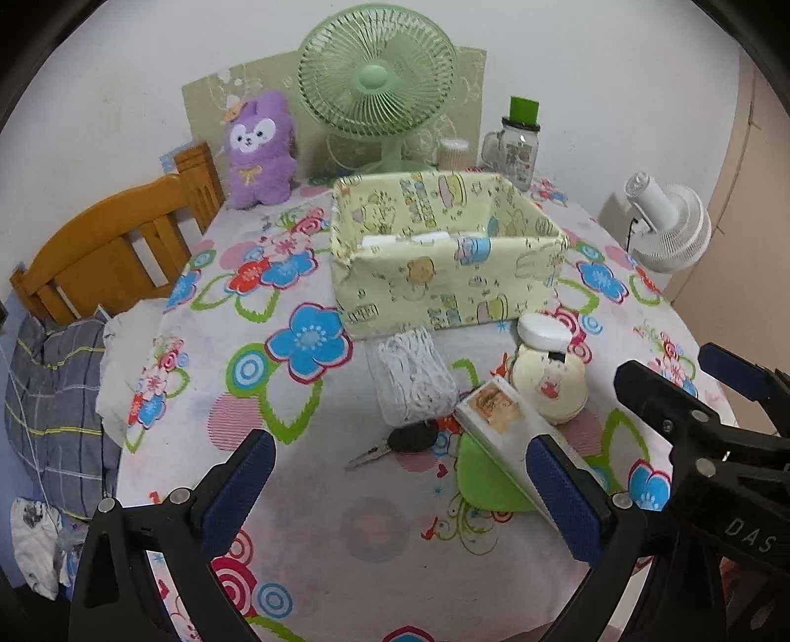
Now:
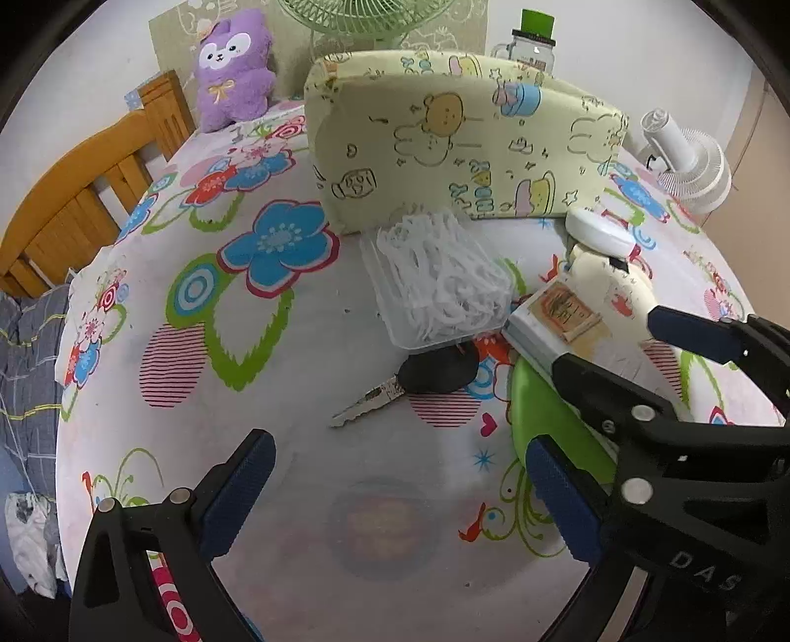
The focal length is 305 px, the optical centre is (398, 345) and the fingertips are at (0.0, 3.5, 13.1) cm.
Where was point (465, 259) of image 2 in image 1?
[431, 370]
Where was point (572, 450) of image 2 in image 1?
[494, 489]
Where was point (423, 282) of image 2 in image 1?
[405, 382]
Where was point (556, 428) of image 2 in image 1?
[486, 475]
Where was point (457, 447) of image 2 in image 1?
[422, 483]
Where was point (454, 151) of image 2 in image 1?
[429, 291]
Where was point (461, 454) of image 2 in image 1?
[424, 488]
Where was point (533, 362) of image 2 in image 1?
[471, 434]
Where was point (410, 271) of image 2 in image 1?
[398, 375]
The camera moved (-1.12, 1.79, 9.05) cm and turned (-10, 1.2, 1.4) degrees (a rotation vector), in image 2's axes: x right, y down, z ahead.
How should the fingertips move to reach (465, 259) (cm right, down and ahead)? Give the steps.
Same point in image 1: (431, 370)
Lens distortion: small
Without the rotation = (431, 370) rotated by (10, -1.2, -1.4) degrees = (425, 316)
Disparity in y = 316 - 259 = 57 px
Pixels from centre = 316 - 345 = -29 px
Depth = (focal length * move down - pixels from centre * move ahead) / disparity = (305 * 1.79 - (-29) * 9.05) / 57 = (545.95 - (-262.45)) / 57 = 808.4 / 57 = 14.2 cm
Right of the camera ~ 3.3 cm
Down from the camera ~ -4.2 cm
From the fingertips = (right, down, depth) - fingertips = (3.3, -4.2, 14.2) - (0.0, 3.5, 13.1) = (3.3, -7.7, 1.1) cm
Between the fingers? no
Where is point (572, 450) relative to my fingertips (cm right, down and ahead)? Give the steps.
Same point in image 1: (494, 489)
Lens distortion: too large to triangulate
Depth by eye ~ 11.2 cm
Right of the camera ~ 7.6 cm
Down from the camera ~ 4.6 cm
From the fingertips = (right, down, depth) - fingertips = (7.6, 4.6, 11.2) - (0.0, 3.5, 13.1) = (7.6, 1.1, -1.9) cm
Between the fingers? no
